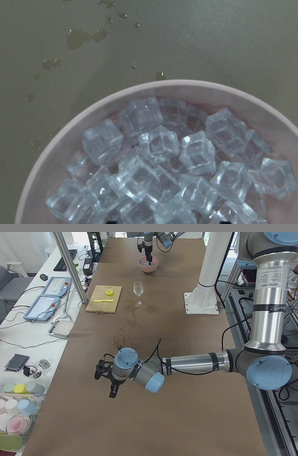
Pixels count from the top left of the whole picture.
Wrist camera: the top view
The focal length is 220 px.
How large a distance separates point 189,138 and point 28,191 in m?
0.11

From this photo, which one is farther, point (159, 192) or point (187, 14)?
point (187, 14)

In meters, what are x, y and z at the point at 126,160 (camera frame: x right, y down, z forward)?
(-0.018, 0.038, 0.168)

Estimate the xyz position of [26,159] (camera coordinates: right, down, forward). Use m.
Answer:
(-0.128, 0.050, 0.224)

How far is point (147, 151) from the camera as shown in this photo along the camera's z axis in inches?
6.66

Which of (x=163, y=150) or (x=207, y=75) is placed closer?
(x=163, y=150)

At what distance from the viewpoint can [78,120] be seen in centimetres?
13.0

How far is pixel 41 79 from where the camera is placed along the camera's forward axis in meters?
0.22

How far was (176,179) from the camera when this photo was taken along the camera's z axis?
0.563 feet

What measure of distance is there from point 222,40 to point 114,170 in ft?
0.56

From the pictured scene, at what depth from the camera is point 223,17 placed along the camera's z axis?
0.741 feet

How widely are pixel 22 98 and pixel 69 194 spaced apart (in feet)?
0.41

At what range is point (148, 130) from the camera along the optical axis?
0.16 metres

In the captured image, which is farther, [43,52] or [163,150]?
[43,52]

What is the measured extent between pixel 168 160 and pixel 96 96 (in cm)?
10.5

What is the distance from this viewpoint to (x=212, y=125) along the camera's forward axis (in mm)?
161

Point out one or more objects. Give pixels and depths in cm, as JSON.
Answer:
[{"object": "ice", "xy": [157, 140], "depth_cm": 16.8}]

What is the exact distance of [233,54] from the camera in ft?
0.74
